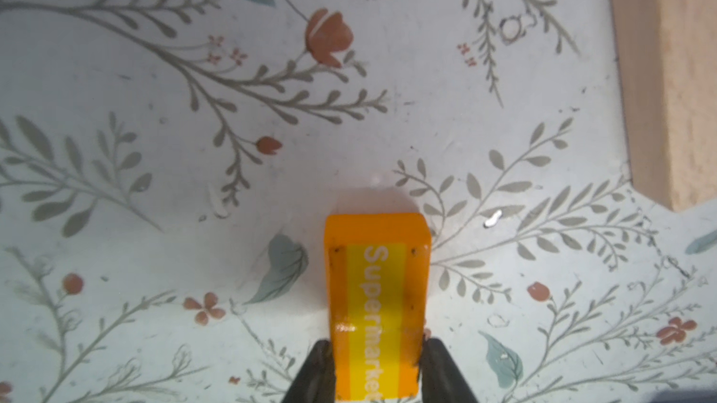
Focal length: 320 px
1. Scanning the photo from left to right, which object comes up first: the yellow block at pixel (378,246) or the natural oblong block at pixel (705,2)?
the yellow block
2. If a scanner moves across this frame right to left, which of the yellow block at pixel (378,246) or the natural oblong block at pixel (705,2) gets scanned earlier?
the natural oblong block
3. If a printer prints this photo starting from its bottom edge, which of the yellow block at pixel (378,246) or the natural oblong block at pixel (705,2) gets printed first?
the yellow block
